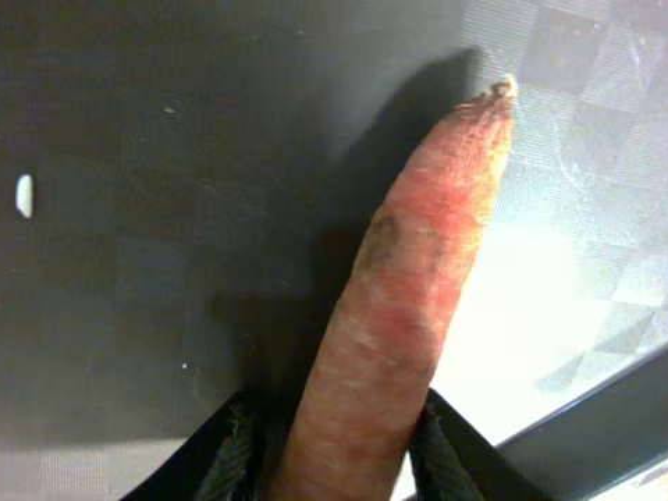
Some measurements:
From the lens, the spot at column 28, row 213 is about 7.4 centimeters away.
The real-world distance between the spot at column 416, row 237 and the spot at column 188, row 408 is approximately 6.1 centimeters.
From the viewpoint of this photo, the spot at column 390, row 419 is 7.0 centimeters away.
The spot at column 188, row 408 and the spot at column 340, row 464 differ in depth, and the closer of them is the spot at column 340, row 464.
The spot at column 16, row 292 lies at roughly 7.8 centimeters from the camera.
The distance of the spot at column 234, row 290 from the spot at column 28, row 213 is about 3.6 centimeters.
